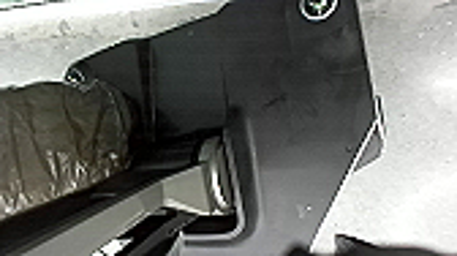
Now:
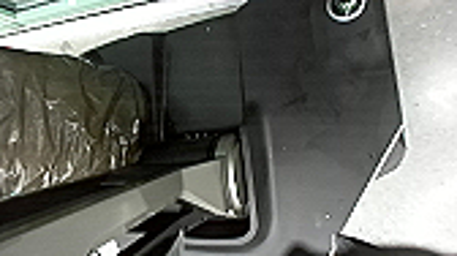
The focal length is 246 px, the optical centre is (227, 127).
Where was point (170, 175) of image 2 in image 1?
[151, 187]
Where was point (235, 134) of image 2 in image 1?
[219, 136]
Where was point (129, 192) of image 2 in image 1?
[109, 210]
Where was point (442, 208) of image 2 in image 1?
[413, 212]
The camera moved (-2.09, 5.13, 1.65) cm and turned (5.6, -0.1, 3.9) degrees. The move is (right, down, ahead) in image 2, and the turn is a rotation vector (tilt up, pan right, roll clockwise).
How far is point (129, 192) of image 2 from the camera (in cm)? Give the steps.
Same point in image 1: (109, 210)
Lens distortion: small
With the camera's turn undone = (109, 210) rotated by (-5.6, 0.1, -3.9) degrees = (112, 246)
Disparity in y = 246 − 192 = 54 px
Pixels from centre = 246 − 127 = 119 px
Depth = (focal length × move down − pixels from centre × move ahead) ÷ disparity = (246 × 5.13 − 119 × 1.65) ÷ 54 = (1261.98 − 196.35) ÷ 54 = 1065.63 ÷ 54 = 19.7 cm
